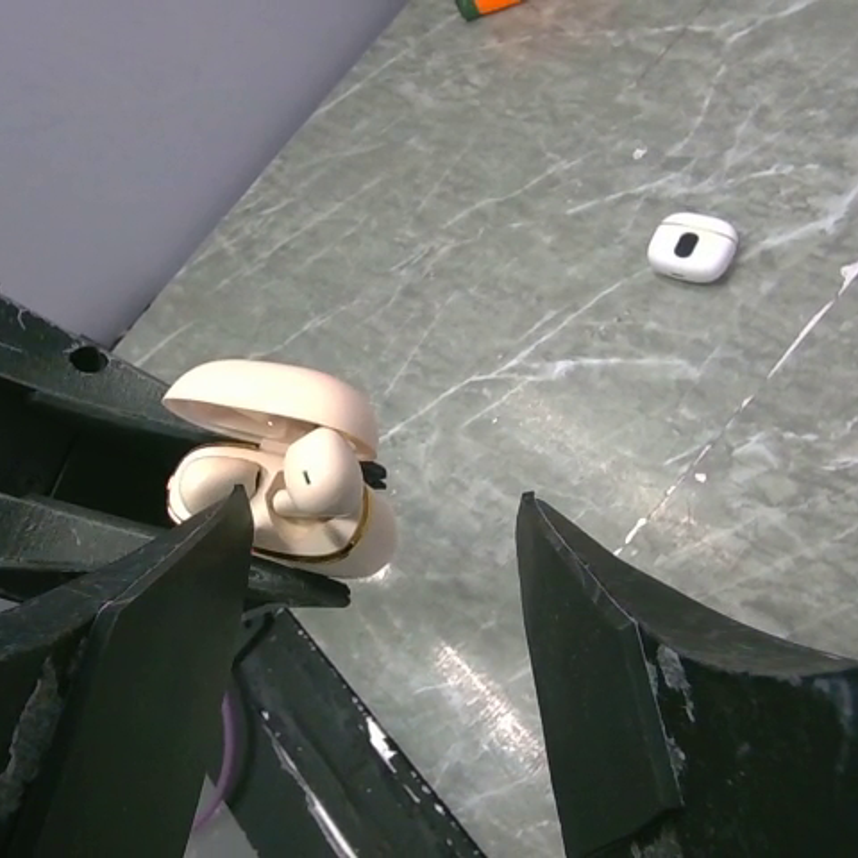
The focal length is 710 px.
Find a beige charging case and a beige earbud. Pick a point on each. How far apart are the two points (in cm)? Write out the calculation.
Beige charging case: at (260, 403), depth ≈ 14.5 cm
Beige earbud: at (319, 469), depth ≈ 13.4 cm
Gap across the image ≈ 1.9 cm
Depth gap = 14.5 - 13.4 = 1.1 cm
Distance = √(gap across the image² + depth gap²) = √(1.9² + 1.1²) = 2.2 cm
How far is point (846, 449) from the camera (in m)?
0.404
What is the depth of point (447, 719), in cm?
44.5
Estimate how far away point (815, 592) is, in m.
0.385
